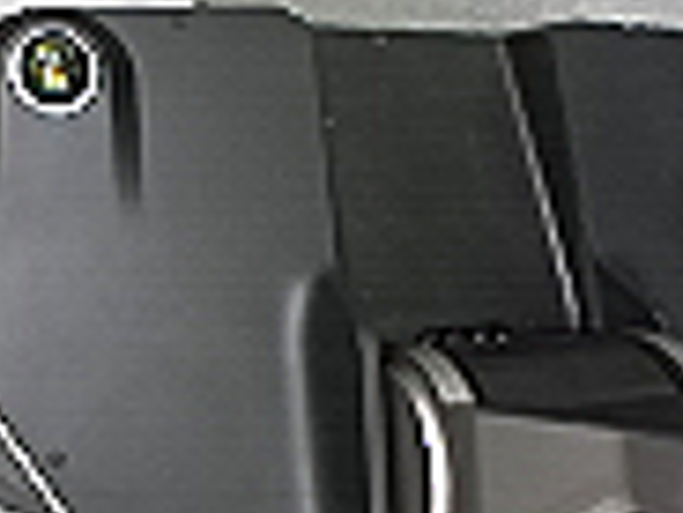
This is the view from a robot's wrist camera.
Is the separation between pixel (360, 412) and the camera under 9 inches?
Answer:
nope
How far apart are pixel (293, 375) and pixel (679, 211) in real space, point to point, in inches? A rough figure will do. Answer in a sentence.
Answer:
As the crow flies, pixel (293, 375) to pixel (679, 211) is 13 inches.
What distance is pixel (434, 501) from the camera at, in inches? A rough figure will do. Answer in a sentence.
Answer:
Along the camera's viewing axis, pixel (434, 501) is 14 inches out.
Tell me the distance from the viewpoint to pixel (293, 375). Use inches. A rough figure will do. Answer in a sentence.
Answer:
Seen from the camera, pixel (293, 375) lies at a depth of 16 inches.
